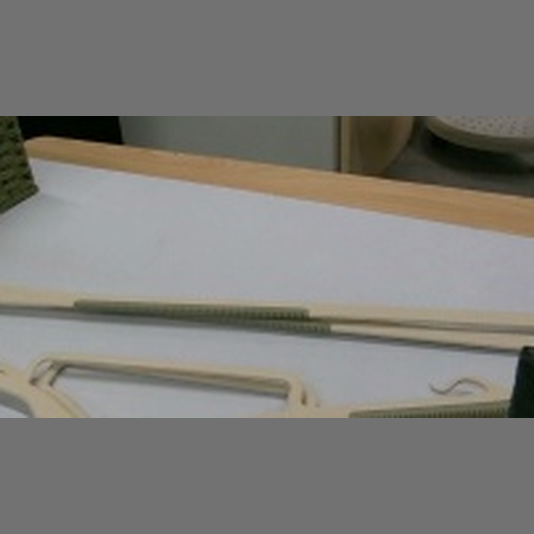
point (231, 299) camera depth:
36.5 cm
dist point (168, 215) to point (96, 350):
16.8 cm
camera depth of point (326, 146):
160.5 cm
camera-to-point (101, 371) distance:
31.7 cm
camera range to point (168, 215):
47.2 cm
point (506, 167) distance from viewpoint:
187.5 cm
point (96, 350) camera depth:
33.3 cm
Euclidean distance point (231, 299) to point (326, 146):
129.6 cm
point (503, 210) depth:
47.8 cm
